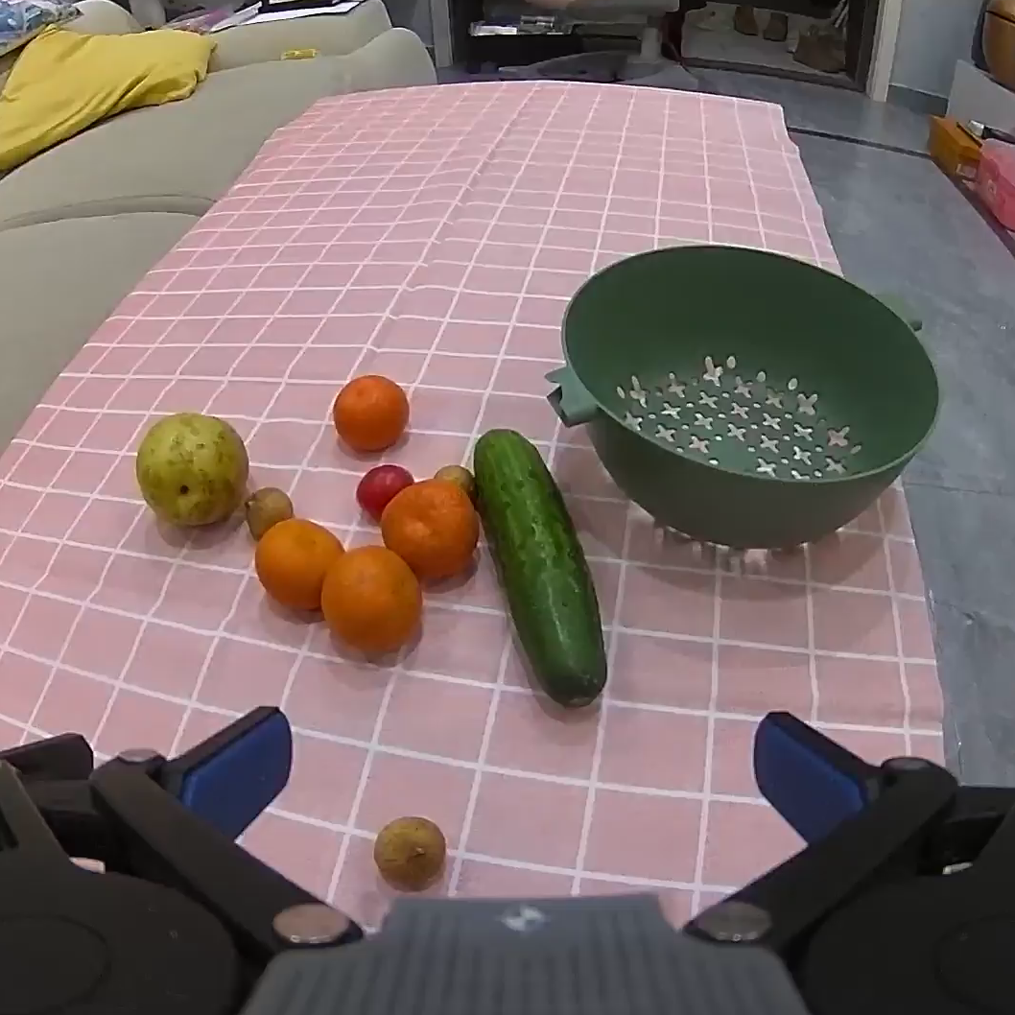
Prompt: Drag the yellow cushion at (68, 79) horizontally toward the nearest side edge of the frame. Which of its sides is at the back, left or right?
A: right B: left
Response: A

Prompt: Numbering the items starting from the image's left edge, which gets number 1, the large yellow-green fruit at (191, 460) or the small brown round fruit at (410, 845)?
A: the small brown round fruit B: the large yellow-green fruit
Response: B

Prompt: Suppose a robot labels objects in order along a horizontal pass, and the cucumber gets an earlier label than the large yellow-green fruit at (191, 460). Did it start at the left or right?
A: left B: right
Response: B

Prompt: Was the camera aimed too far left to have the green colander bowl at (745, 390) centred?
A: yes B: no
Response: A

